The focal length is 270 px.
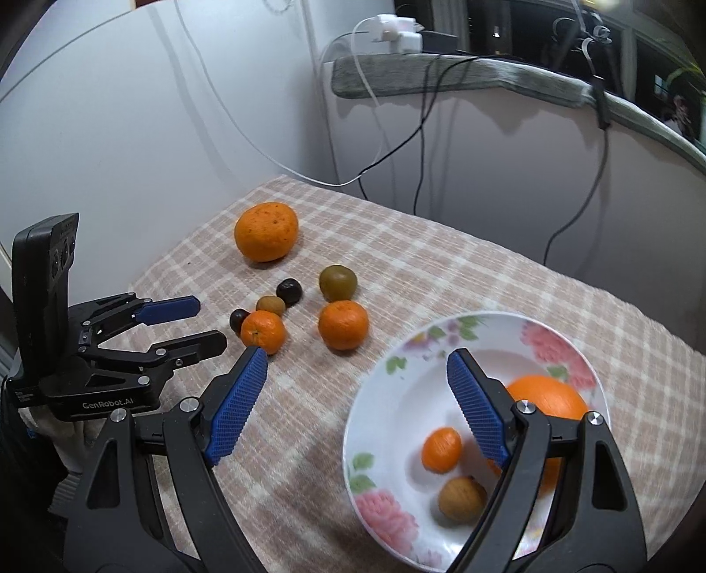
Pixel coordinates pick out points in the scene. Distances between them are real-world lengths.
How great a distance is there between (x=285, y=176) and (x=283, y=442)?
0.422m

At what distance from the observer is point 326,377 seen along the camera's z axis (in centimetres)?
19.9

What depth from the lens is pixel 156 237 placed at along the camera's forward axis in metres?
0.333

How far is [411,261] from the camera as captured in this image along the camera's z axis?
272mm

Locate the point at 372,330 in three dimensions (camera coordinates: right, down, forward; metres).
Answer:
(0.014, 0.043, 0.222)

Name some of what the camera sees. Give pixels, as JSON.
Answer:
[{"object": "pale knitted glove", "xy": [73, 440]}]

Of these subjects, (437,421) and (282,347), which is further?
(282,347)

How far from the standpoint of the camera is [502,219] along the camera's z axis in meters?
0.399

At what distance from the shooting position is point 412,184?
48.2cm

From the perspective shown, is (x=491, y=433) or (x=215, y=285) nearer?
(x=491, y=433)

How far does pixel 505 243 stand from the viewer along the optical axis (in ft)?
1.375

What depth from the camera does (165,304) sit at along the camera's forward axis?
184 mm

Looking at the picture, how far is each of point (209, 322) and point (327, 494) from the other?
19.5 centimetres

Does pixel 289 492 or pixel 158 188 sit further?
pixel 158 188

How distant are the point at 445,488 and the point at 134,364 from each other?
0.625 feet

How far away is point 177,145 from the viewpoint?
301 millimetres

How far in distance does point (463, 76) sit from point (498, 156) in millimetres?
129

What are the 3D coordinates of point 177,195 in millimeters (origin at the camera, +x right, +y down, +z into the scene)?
(-272, -126, 338)
